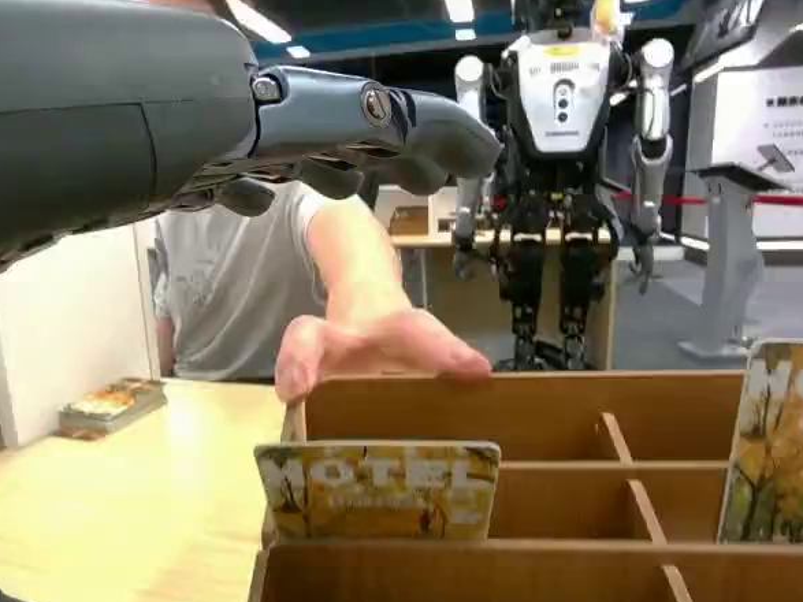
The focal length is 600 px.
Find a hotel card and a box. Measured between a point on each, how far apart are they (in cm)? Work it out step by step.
Hotel card: at (376, 487), depth ≈ 14.5 cm
Box: at (523, 589), depth ≈ 15.3 cm
Offset in the image plane ≈ 4.8 cm
Depth offset = 15.3 - 14.5 = 0.8 cm
Straight-line distance = sqrt(offset in the image plane^2 + depth offset^2) = sqrt(4.8^2 + 0.8^2) = 4.9 cm
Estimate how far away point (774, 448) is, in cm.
16.4
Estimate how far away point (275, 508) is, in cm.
15.3
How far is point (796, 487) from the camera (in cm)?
16.6
